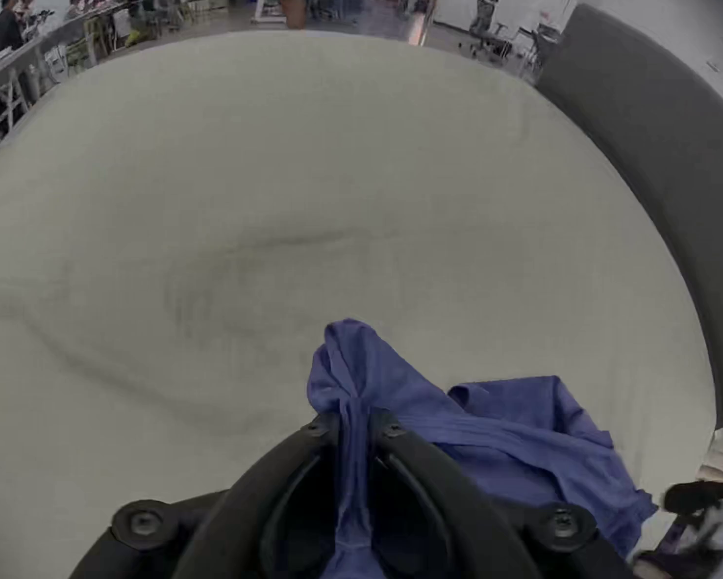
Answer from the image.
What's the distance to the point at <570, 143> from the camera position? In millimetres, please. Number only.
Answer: 565
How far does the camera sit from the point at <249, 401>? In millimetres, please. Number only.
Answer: 174
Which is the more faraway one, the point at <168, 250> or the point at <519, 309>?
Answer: point at <519, 309>
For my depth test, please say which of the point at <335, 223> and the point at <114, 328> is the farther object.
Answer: point at <335, 223>
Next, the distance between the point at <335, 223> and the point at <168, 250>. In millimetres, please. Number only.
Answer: 158
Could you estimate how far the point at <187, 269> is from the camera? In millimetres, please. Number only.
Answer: 207
